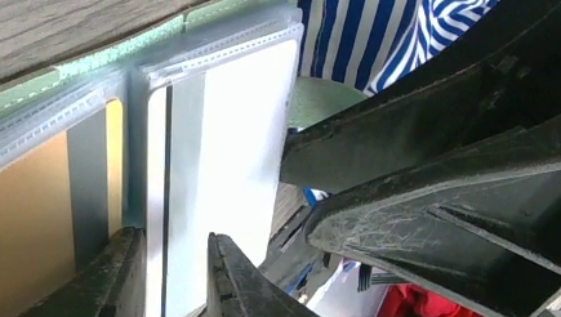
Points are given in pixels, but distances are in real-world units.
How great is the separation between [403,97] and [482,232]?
4.9cm

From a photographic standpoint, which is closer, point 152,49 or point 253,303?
point 253,303

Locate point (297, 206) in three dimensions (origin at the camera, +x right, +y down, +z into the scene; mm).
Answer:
(7, 25, 290)

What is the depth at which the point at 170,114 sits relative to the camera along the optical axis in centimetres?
12.8

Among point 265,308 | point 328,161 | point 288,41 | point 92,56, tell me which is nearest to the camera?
point 265,308

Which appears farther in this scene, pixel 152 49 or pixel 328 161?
pixel 328 161

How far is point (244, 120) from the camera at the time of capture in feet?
0.515

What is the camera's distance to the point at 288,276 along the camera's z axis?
31.9 cm

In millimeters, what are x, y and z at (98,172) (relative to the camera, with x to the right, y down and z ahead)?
(-40, 3, 118)

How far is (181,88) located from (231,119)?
0.026m

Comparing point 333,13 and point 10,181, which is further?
point 333,13

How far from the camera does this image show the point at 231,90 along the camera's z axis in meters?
0.145

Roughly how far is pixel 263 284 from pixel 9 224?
48mm

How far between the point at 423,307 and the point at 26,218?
72.3cm

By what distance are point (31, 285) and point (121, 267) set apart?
20mm

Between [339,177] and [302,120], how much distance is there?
3.0 centimetres

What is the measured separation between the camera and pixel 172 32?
13.7cm

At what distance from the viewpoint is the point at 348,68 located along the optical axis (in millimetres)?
221

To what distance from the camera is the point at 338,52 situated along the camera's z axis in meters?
0.214

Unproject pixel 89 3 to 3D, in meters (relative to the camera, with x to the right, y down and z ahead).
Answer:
(-0.039, -0.032, 0.111)

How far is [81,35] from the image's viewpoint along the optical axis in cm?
11.2

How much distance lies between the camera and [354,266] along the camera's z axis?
47.3cm

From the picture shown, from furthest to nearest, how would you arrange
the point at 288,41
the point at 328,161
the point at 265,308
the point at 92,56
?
the point at 328,161
the point at 288,41
the point at 92,56
the point at 265,308
